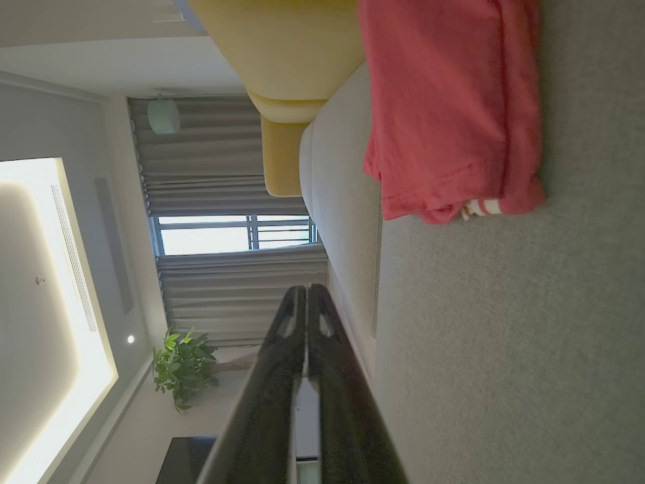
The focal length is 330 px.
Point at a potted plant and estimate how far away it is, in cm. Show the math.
Position in the image: (182, 364)
Edge pixels: (153, 372), (212, 367)
Size in pixels = √((212 − 153)² + (372 − 367)²) = 59 px
True size ≈ 60.2 cm
Distance from the camera = focal length × true size ÷ size in pixels = 330 × 60.2 ÷ 59 = 336.7 cm
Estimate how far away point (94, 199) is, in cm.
315.5
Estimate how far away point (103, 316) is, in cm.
322.9
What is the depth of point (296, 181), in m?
2.795
